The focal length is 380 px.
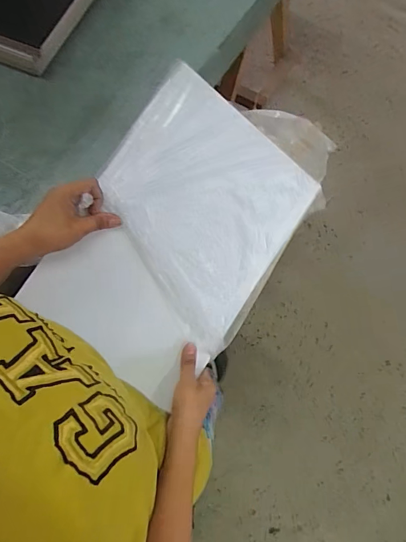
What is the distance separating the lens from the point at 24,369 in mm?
279

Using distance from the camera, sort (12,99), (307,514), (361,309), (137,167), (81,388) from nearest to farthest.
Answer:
(81,388) < (137,167) < (12,99) < (307,514) < (361,309)

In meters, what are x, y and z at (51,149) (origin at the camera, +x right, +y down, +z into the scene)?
(-0.254, -0.204, 0.643)

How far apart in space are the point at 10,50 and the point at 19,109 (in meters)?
0.104

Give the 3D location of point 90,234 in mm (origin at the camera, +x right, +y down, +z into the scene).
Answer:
(-141, -45, 480)

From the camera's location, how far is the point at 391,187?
162.3 centimetres

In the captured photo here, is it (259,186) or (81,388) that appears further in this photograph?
(259,186)

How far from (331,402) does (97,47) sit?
1251 mm

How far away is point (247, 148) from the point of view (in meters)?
0.527

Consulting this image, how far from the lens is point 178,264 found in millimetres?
514

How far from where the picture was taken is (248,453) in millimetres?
1304

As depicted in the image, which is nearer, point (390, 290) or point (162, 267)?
point (162, 267)

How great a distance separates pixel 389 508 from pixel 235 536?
19.47 inches

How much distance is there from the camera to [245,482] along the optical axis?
4.157 ft

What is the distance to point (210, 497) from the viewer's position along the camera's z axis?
1253 mm

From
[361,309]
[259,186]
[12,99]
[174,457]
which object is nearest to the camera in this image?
[174,457]

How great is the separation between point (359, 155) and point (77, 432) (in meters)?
1.721

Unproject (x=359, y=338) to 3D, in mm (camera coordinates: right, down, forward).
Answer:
(566, 244, 1388)

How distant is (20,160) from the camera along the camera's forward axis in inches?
24.97

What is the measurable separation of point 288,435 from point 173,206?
3.583 ft

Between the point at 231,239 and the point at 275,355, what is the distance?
3.090 ft

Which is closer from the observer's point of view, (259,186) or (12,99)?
(259,186)

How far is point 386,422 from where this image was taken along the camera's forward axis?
1.300 m
